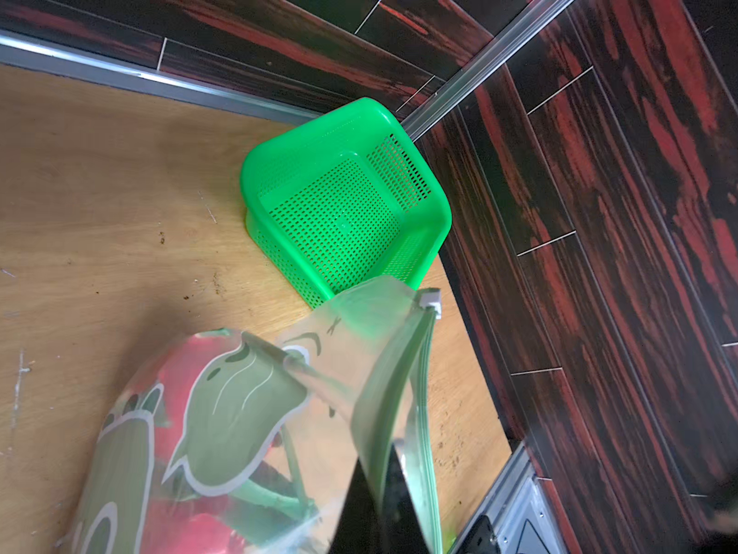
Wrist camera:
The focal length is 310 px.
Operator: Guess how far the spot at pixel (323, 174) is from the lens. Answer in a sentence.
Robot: Looking through the camera, the spot at pixel (323, 174) is about 54 cm away.
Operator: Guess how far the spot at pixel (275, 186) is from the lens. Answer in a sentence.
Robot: Looking through the camera, the spot at pixel (275, 186) is about 45 cm away.
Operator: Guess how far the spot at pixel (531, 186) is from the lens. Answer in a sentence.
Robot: Looking through the camera, the spot at pixel (531, 186) is about 59 cm away.
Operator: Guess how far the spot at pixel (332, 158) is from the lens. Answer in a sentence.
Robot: Looking through the camera, the spot at pixel (332, 158) is about 55 cm away.
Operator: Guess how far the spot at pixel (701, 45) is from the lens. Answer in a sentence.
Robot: Looking through the camera, the spot at pixel (701, 45) is about 43 cm away.
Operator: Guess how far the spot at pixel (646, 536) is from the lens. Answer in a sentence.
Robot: Looking through the camera, the spot at pixel (646, 536) is about 55 cm away.
